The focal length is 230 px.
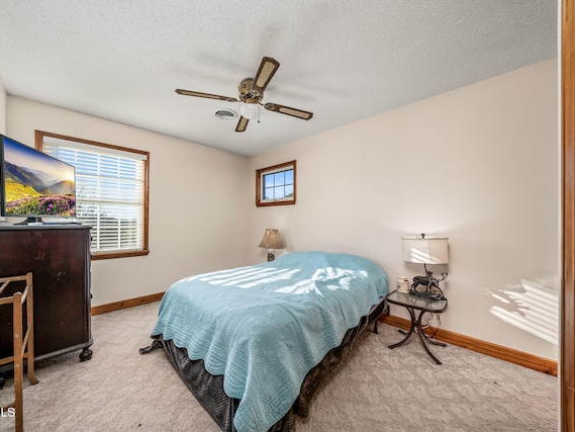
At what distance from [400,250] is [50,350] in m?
3.41

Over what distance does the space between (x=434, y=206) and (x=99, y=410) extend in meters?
3.29

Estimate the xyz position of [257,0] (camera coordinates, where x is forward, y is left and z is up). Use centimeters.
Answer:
(146, 19, 135)

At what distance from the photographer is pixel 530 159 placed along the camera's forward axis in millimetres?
2075

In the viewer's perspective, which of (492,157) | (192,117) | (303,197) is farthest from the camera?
(303,197)

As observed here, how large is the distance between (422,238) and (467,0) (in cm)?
178

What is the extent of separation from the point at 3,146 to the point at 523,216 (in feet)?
13.7

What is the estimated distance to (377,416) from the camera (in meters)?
1.49

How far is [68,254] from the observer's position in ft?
6.36

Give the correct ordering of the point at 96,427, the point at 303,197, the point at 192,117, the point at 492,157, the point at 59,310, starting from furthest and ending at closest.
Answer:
the point at 303,197 > the point at 192,117 > the point at 492,157 > the point at 59,310 > the point at 96,427

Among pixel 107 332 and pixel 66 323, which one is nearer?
pixel 66 323

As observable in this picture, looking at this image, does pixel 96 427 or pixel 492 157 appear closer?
pixel 96 427

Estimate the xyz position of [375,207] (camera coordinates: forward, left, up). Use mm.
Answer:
(2994, -1115, 104)

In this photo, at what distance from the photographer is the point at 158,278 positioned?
3538 mm

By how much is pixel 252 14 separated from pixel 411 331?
9.58 feet

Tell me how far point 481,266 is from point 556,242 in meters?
0.55

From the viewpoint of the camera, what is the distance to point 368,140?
3073mm

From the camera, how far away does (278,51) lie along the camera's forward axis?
1861 mm

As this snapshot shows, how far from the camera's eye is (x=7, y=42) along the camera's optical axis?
5.83ft

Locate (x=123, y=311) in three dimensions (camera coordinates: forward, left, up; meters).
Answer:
(3.09, 2.18, -1.26)

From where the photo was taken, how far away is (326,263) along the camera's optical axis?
9.57 feet

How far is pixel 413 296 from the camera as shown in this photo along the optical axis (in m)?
2.34
